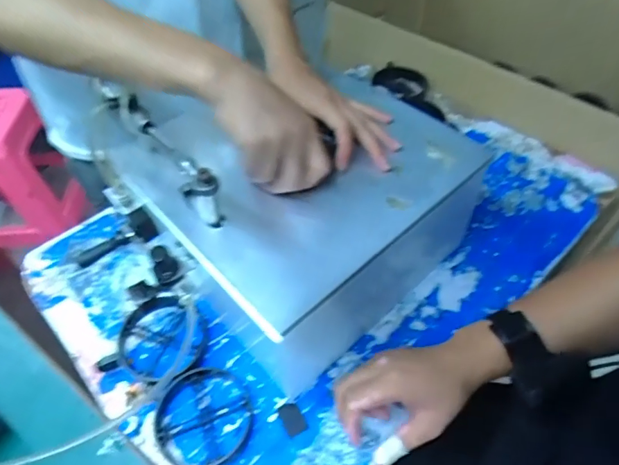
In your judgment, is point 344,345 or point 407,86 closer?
point 344,345

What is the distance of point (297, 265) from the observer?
1.255 ft

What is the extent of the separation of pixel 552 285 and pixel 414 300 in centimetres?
15.2

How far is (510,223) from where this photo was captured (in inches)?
24.19

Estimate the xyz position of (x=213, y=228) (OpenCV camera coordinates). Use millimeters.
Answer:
(-91, -4, 420)

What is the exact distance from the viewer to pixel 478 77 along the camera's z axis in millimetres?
826

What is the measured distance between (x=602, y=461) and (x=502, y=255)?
0.943 ft

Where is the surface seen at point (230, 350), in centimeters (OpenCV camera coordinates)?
(-9.2, 13.7, 51.3)

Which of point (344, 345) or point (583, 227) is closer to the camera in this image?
point (344, 345)

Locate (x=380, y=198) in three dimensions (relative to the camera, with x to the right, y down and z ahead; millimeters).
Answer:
(70, -33, 436)

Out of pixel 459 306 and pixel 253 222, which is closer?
pixel 253 222

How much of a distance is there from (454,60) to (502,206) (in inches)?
12.96

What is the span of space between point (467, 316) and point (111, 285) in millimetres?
450

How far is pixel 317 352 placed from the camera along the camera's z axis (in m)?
0.50

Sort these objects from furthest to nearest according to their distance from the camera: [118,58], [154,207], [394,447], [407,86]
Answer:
[407,86] → [154,207] → [394,447] → [118,58]

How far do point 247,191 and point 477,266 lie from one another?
316 millimetres

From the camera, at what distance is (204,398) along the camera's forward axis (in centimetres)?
47.7

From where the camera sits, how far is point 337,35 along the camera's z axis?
0.89 m

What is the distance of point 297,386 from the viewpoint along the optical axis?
19.05 inches

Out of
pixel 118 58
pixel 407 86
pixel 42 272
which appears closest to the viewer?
pixel 118 58

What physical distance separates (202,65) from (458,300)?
391 mm

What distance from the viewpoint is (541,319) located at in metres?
0.44

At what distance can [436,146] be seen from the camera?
475 millimetres
